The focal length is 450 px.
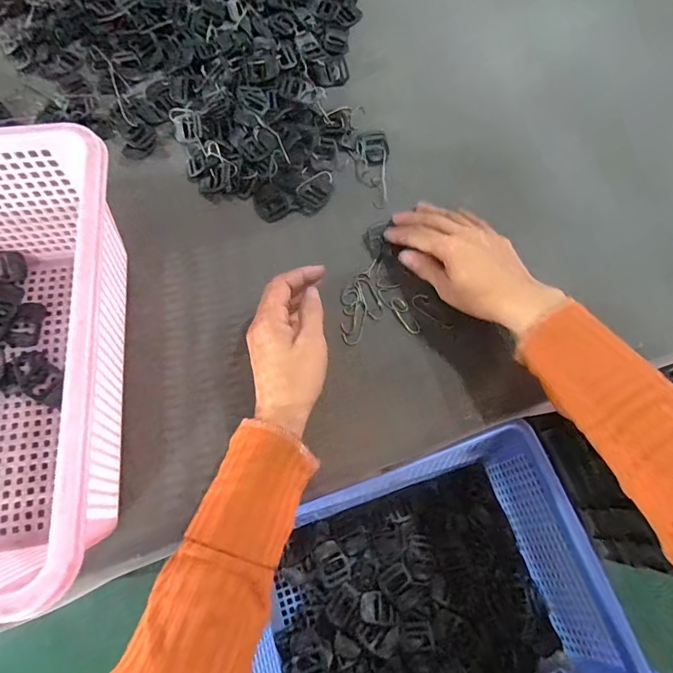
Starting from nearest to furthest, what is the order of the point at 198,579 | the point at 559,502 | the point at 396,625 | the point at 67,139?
the point at 198,579, the point at 67,139, the point at 559,502, the point at 396,625

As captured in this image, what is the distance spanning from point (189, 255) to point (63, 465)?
0.245 metres

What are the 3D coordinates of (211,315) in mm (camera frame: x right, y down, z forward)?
(-114, -20, 419)

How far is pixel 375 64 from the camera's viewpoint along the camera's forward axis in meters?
0.524

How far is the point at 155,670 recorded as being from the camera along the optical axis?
0.256 meters

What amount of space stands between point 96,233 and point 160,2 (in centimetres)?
39.8

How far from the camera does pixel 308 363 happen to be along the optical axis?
336 millimetres

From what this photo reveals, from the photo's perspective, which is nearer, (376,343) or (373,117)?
(376,343)

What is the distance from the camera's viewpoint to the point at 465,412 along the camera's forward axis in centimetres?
39.0

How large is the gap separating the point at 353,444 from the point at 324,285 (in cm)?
14.8

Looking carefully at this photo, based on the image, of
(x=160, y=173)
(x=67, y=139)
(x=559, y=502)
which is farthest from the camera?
(x=160, y=173)

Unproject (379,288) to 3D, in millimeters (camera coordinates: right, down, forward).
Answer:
(41, -46, 424)

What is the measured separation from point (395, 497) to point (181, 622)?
0.813 feet

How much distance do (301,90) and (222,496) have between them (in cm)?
42.1

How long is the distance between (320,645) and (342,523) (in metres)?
0.105

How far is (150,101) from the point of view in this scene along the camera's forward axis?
19.70 inches

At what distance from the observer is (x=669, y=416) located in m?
0.292

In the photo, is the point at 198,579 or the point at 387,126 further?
the point at 387,126

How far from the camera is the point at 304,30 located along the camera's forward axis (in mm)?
523

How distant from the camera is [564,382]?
0.336 meters

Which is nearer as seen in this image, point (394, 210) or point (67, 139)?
point (67, 139)

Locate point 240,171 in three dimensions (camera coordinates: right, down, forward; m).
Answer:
(-0.095, -0.164, 0.446)

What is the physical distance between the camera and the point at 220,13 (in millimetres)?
519
